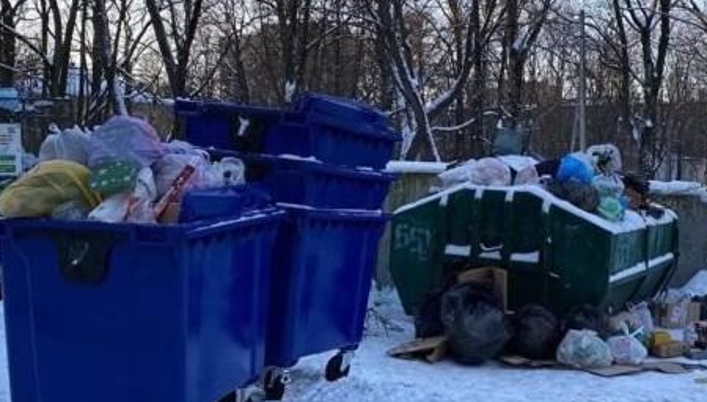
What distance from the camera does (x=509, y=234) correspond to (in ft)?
25.1

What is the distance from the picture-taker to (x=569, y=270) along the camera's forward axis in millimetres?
7307

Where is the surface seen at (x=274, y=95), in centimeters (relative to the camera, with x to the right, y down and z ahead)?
(-264, -356, 3063)

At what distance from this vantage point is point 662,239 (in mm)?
9146

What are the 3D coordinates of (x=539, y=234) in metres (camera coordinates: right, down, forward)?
(1.57, 0.28, 7.49)

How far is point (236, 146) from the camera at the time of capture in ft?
18.8

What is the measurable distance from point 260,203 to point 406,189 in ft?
19.3

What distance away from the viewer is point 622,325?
23.5 ft

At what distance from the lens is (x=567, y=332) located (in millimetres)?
6812

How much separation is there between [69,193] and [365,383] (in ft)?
7.99

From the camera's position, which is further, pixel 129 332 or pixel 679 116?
pixel 679 116

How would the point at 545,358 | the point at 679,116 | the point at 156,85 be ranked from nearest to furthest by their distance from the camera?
the point at 545,358 < the point at 156,85 < the point at 679,116

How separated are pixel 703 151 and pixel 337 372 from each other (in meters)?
48.5

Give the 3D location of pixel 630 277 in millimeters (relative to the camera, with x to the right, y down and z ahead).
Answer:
(2492, 685, 7902)

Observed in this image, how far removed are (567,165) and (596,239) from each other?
3.26 ft

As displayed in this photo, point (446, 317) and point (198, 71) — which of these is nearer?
point (446, 317)

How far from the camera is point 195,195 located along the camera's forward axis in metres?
4.01

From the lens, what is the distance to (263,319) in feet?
16.0

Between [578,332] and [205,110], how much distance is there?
10.6 feet

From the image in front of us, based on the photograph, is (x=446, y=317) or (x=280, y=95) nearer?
(x=446, y=317)

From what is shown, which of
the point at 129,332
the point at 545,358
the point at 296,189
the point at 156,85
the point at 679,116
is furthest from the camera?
the point at 679,116

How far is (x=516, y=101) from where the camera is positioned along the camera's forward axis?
662 inches

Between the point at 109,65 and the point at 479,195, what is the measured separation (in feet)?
33.9
